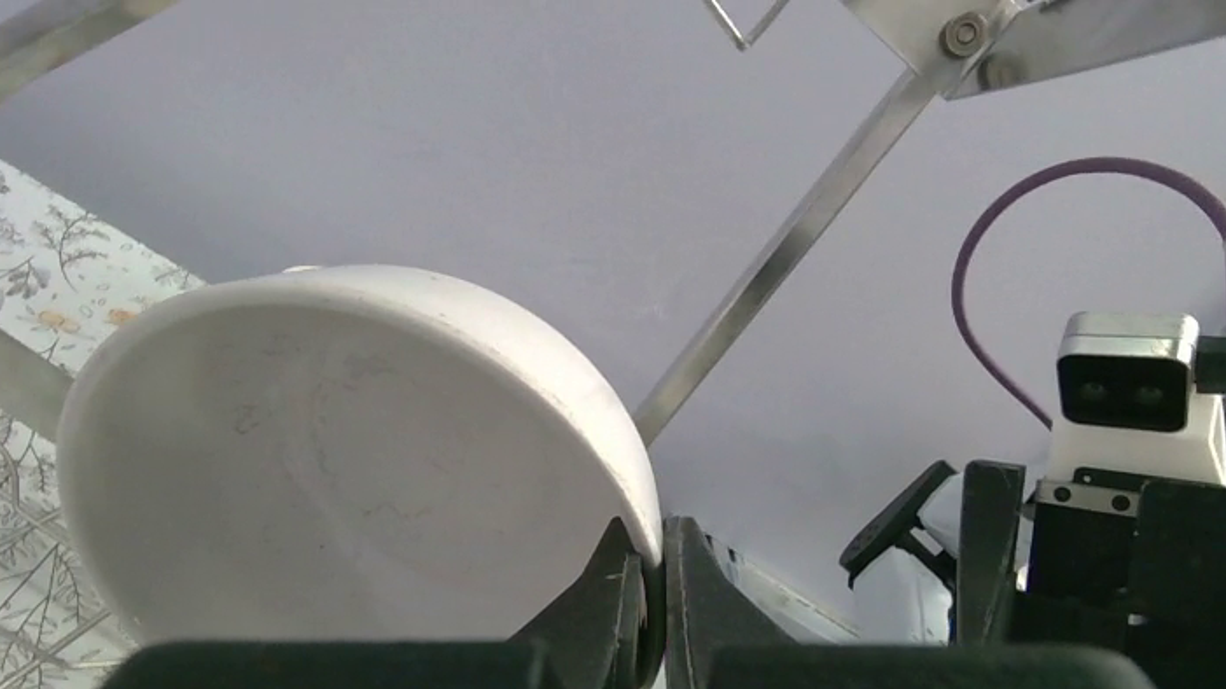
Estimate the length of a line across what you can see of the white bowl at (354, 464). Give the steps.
True size ≈ 10.0 cm
Edge pixels: (58, 455), (644, 451)
Size in the image = √((644 − 58)² + (455 − 451)²) = 586 px
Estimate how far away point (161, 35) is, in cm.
49.2
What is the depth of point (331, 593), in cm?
16.9
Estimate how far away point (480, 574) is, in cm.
17.4
